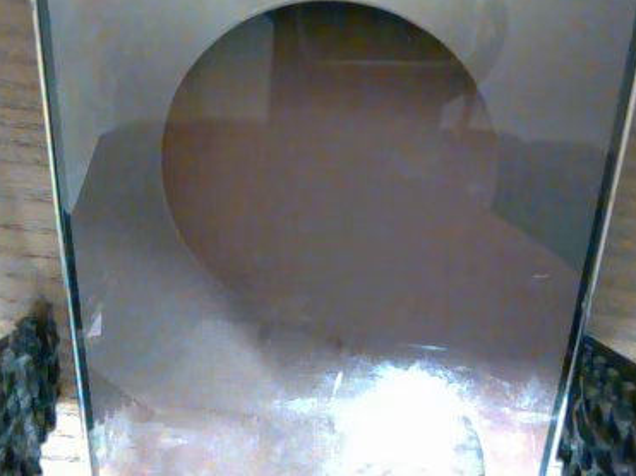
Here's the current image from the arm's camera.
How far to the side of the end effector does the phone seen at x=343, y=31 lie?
Right by 0.005 m.
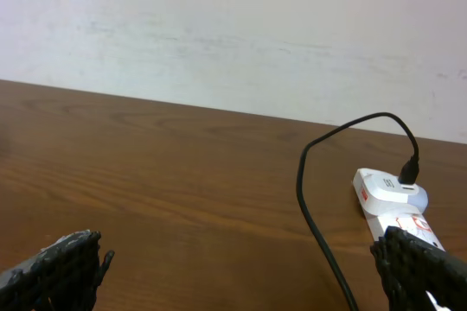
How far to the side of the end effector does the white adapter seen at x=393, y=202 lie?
Right by 0.182 m.
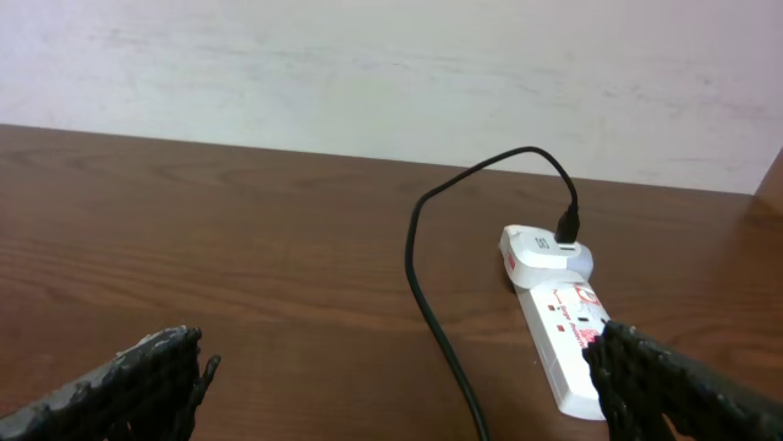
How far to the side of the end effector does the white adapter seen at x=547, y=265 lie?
Right by 0.131 m.
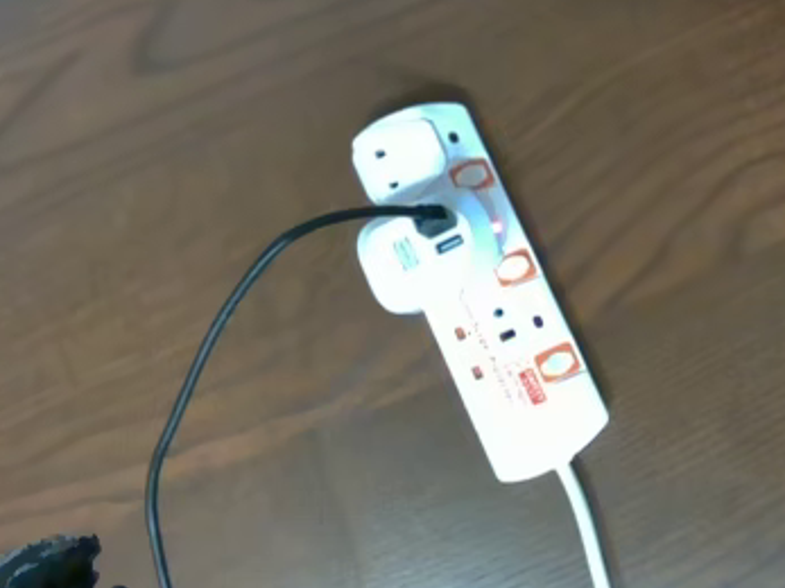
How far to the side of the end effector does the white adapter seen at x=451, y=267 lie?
Right by 0.008 m.
